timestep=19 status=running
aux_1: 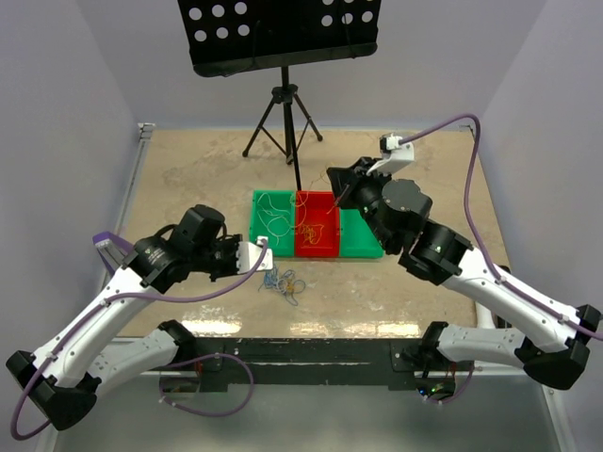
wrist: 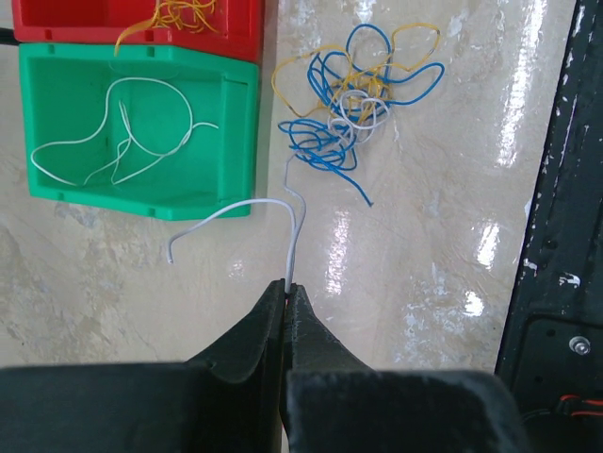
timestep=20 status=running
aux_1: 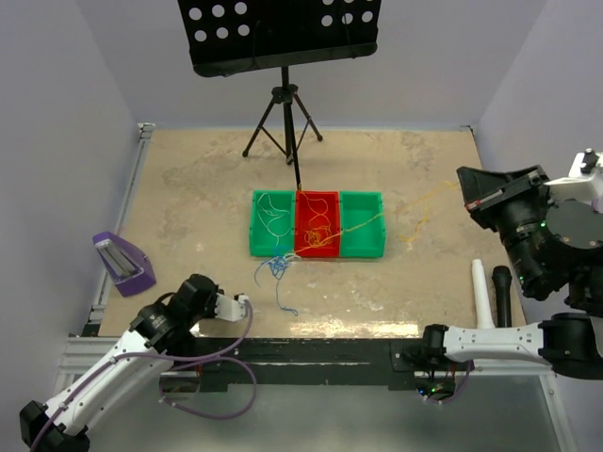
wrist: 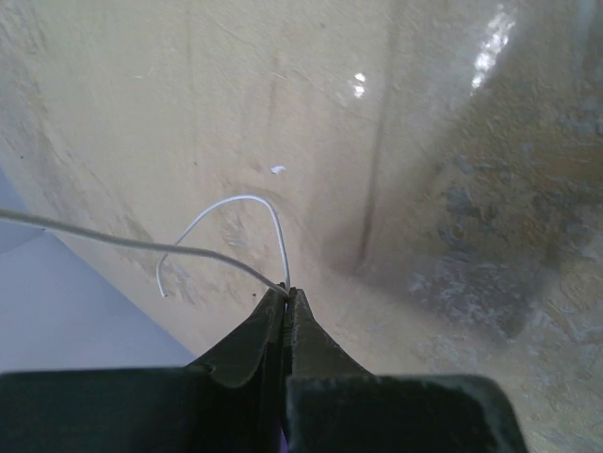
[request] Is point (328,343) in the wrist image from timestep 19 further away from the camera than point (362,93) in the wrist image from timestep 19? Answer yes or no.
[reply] no
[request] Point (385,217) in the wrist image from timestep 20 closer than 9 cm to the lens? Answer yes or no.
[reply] no
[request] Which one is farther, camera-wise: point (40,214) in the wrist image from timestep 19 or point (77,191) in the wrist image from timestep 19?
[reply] Looks like point (40,214) in the wrist image from timestep 19.
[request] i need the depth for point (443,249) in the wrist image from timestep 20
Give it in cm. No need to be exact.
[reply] It's about 12 cm away.
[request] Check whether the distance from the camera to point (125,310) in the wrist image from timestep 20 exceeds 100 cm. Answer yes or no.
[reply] no
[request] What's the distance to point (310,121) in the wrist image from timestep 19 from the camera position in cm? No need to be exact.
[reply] Around 31 cm.
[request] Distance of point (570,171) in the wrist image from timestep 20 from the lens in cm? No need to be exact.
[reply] 8 cm or so.
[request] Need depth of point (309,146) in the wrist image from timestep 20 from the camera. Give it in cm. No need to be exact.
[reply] Somewhere near 13 cm.
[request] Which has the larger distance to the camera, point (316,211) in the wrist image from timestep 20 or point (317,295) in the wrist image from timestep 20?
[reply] Point (317,295) in the wrist image from timestep 20 is the more distant one.
